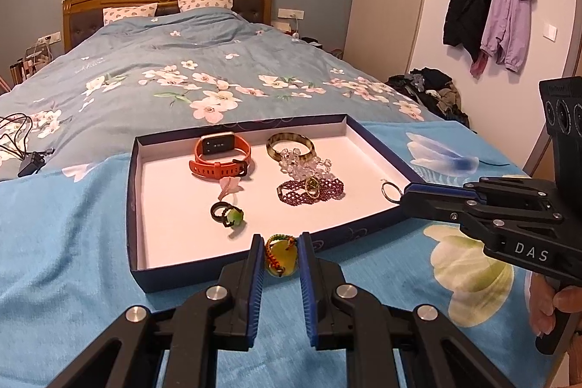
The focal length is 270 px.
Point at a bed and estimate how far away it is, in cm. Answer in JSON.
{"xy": [113, 276], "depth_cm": 17.1}
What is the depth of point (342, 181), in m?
0.30
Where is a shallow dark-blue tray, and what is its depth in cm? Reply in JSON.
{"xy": [131, 198], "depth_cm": 20.9}
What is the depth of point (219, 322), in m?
0.07
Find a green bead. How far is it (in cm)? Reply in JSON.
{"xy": [228, 214], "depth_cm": 23.1}
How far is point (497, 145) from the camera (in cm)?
122.2
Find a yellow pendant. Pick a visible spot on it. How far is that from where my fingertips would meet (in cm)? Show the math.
Where the fingertips would meet: pixel (279, 243), depth ≈ 13.1 cm
Yellow pendant: pixel (282, 257), depth ≈ 11.8 cm
Ahead = object depth - fingertip depth = 11.8 - 13.1 = -1.3 cm
Right of the fingertips ≈ 0.1 cm
Down from the fingertips ≈ 0.4 cm
Distance = √(ahead² + right² + down²) = √((-1.3)² + 0.1² + 0.4²) = 1.4 cm
